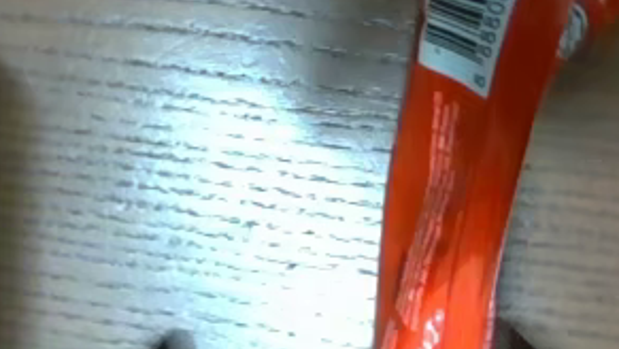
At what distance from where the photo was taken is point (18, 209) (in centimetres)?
14.4

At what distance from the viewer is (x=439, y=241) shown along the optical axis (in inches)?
4.37

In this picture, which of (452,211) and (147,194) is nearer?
(452,211)

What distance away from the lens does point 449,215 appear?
0.109 m

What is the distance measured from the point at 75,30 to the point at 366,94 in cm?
5.4

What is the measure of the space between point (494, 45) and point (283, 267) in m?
0.065

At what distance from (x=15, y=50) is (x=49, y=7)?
0.45 inches

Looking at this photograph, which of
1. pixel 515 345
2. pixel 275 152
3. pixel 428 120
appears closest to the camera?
pixel 515 345

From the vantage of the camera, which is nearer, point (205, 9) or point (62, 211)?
point (205, 9)

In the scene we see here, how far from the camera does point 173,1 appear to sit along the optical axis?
0.389 feet

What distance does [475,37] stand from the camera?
0.097 meters

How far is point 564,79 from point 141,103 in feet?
0.248

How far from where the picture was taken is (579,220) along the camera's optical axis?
0.125 metres

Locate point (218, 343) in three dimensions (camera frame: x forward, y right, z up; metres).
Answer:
(0.151, -0.020, -0.036)

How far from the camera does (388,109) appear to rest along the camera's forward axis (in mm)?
122

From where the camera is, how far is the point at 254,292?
144mm

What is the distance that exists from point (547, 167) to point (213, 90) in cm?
6.1

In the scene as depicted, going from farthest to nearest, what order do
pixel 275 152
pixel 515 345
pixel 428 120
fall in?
pixel 275 152, pixel 428 120, pixel 515 345

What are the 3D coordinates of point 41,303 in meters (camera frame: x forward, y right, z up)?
(0.154, -0.059, -0.028)

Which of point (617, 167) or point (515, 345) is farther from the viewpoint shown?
point (617, 167)

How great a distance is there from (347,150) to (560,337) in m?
0.057

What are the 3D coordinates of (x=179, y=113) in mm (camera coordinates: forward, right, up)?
(128, -24, 11)

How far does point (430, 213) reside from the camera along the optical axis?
0.362 feet
